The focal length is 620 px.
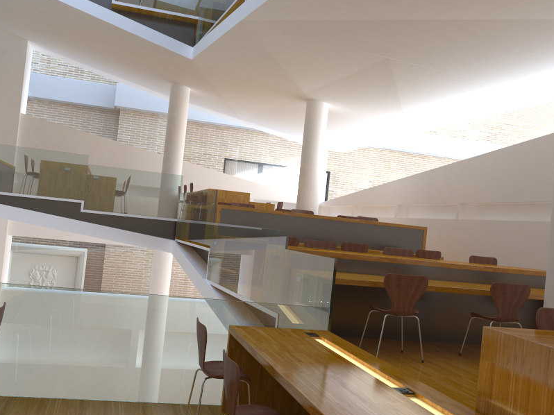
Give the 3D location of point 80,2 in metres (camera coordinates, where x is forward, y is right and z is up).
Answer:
(10.38, -3.30, 3.44)

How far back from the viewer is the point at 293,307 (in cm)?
459

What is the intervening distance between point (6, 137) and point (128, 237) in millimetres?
5472

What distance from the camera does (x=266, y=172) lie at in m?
16.0

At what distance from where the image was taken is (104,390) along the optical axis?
14.2ft

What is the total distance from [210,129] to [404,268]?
1042 cm

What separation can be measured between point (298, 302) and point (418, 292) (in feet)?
3.32

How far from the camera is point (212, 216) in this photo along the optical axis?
8429 mm

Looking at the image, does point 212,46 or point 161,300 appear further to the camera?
point 212,46

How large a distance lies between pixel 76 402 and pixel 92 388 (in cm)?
14

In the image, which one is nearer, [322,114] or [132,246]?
[322,114]

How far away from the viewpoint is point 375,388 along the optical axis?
2994 millimetres

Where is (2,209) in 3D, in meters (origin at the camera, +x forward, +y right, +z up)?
(10.04, -4.47, -0.03)

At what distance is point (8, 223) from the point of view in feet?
46.6

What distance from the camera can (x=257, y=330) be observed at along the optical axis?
431 cm

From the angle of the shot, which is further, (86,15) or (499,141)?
(86,15)

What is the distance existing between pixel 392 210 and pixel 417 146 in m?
1.58

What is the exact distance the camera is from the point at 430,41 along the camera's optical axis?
7430mm

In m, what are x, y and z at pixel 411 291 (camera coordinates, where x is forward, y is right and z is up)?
(4.91, 1.07, -0.67)

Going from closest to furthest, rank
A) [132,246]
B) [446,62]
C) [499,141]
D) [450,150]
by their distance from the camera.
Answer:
[446,62] → [499,141] → [450,150] → [132,246]

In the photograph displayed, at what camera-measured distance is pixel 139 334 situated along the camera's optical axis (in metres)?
4.38

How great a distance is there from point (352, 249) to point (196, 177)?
25.9 ft

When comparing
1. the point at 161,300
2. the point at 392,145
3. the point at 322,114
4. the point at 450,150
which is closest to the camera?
the point at 161,300
